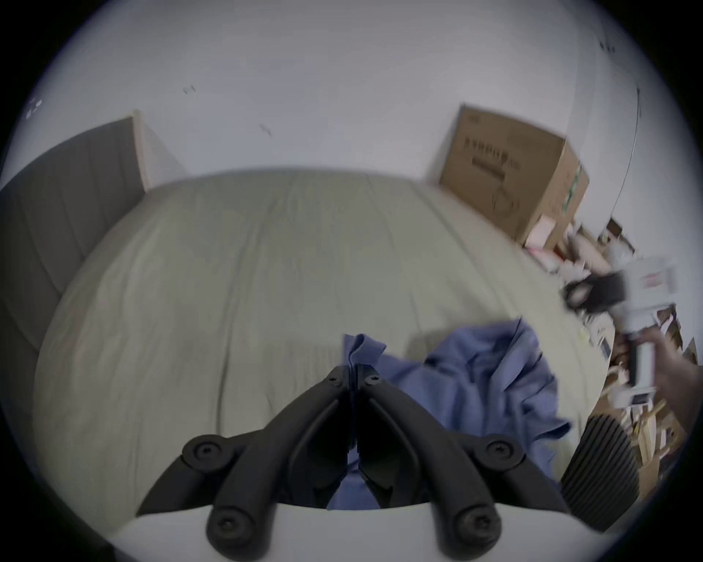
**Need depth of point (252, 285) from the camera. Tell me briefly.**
It's roughly 29.2 centimeters from the lens.

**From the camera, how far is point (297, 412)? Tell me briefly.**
It's roughly 6.5 centimeters from the lens.

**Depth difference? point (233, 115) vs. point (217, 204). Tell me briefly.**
Point (233, 115) is 8.4 centimeters farther back.

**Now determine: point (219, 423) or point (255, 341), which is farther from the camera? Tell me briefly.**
Point (255, 341) is more distant.

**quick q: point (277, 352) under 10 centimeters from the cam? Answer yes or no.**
No.

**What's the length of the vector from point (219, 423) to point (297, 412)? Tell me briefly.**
That's roughly 17.4 centimeters.

